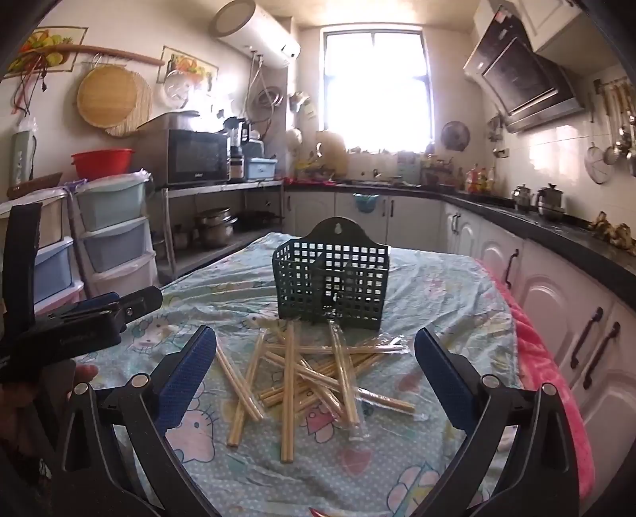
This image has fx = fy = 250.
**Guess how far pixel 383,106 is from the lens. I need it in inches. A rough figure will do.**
Looks like 80 in.

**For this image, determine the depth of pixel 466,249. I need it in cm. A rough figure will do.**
105 cm.

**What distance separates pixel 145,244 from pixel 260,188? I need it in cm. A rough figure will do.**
Just about 126 cm.

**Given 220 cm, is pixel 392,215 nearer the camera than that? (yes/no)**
Yes.

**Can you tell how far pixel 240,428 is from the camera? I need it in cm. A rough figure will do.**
Its depth is about 20 cm.

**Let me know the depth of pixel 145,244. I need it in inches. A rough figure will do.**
I'd say 34 in.

